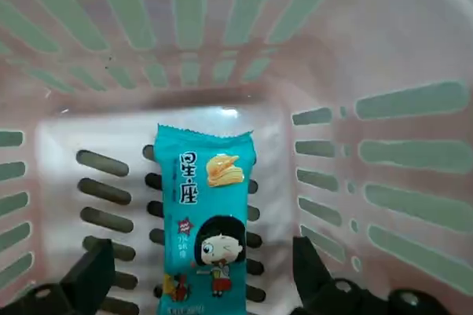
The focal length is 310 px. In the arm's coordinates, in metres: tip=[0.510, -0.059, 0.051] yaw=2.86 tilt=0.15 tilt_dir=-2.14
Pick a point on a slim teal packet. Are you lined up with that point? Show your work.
Slim teal packet: pixel (204, 227)
Where the gripper would land: (206, 236)
Error right in the picture ≈ 0.000 m
Error up in the picture ≈ 0.005 m
Picture right, in the arm's axes = (cos(yaw), sin(yaw)) = (cos(2.86), sin(2.86)) = (-0.961, 0.278)
Picture up, in the arm's axes = (-sin(yaw), cos(yaw)) = (-0.278, -0.961)
Move = error right * picture right + error up * picture up = 0.000 * (-0.961, 0.278) + 0.005 * (-0.278, -0.961) = (-0.001, -0.005) m
New position = tip + move = (0.510, -0.059) + (-0.001, -0.005) = (0.509, -0.064) m
Length of the move = sqrt((-0.001)^2 + (-0.005)^2) = 0.005 m
Lined up (within 0.02 m)? 0.005 < 0.02, so yes
